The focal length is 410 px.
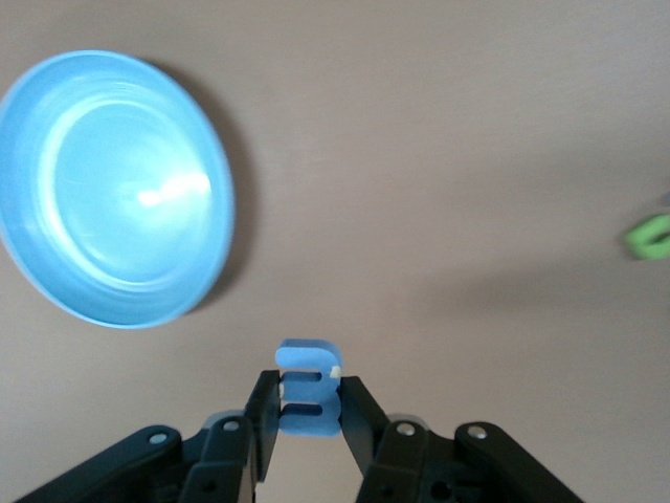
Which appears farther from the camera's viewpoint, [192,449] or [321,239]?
[321,239]

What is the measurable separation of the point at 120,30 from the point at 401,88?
206 mm

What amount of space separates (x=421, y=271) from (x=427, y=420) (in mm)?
118

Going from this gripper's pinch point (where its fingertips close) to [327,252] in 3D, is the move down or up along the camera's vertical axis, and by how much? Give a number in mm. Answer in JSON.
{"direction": "up", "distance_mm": 65}

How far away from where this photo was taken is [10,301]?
36.1 centimetres

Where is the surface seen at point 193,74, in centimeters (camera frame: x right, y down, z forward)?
(-10.3, -12.8, 28.5)

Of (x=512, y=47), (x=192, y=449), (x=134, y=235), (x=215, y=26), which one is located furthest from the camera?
(x=134, y=235)

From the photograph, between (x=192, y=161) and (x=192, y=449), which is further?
(x=192, y=161)

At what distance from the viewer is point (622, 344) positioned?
0.891 feet

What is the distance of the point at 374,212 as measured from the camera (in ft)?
0.928

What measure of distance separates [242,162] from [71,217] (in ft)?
0.501

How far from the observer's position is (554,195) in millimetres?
259

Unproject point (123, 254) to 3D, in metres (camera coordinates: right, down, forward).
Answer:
(-0.171, -0.001, 0.320)

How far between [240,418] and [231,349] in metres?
0.217

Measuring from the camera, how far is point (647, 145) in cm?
24.4

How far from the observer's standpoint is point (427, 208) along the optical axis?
27.5 centimetres

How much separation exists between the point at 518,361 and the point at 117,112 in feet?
1.122

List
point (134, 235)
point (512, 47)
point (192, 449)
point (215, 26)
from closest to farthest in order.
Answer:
point (192, 449)
point (512, 47)
point (215, 26)
point (134, 235)

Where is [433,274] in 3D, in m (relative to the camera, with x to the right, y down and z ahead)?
(0.067, 0.013, 0.284)

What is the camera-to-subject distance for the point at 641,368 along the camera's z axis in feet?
0.894

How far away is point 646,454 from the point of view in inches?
11.19

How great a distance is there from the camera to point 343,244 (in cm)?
29.2

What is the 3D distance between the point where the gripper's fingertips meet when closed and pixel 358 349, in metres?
0.146

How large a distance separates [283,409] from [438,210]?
0.571ft

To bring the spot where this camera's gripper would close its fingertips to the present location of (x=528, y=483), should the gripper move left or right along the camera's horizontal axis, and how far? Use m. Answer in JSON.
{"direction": "right", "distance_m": 0.053}

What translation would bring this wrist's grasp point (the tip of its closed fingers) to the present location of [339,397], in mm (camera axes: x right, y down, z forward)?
(11, -9, -13)
